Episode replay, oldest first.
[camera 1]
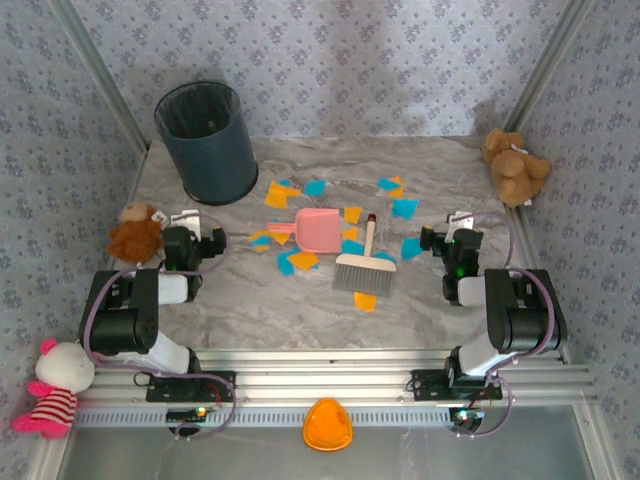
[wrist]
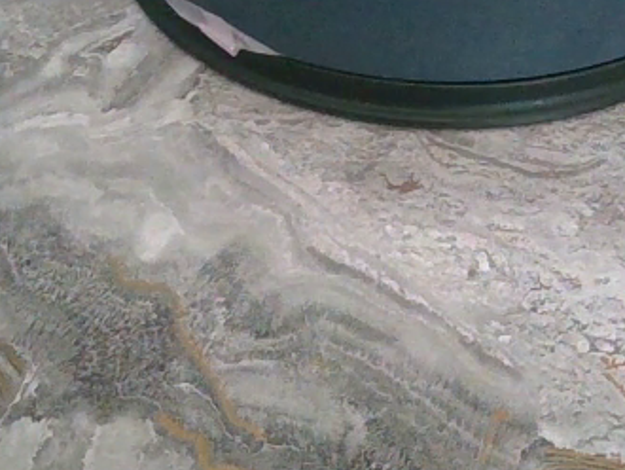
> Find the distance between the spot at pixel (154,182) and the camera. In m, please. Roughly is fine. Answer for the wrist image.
0.21
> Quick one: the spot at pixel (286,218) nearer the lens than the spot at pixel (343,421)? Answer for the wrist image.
Nope.
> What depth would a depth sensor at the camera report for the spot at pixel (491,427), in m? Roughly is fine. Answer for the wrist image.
0.16
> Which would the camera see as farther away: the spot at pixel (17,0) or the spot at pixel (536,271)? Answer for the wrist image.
spot at pixel (17,0)
